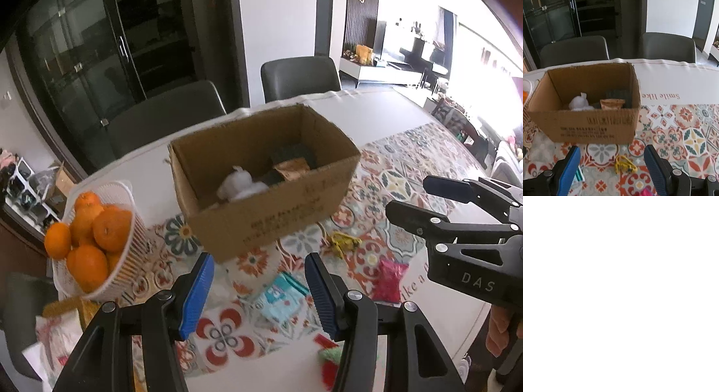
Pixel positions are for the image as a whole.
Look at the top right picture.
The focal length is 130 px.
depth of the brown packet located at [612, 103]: 32.7 centimetres.
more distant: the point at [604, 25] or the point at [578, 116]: The point at [604, 25].
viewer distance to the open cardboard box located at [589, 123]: 23.3 centimetres.
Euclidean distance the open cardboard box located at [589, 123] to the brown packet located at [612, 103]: 10.7 centimetres.
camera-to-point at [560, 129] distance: 25.1 centimetres.
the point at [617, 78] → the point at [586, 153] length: 21.5 centimetres.
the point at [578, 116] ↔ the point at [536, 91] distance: 13.8 centimetres.
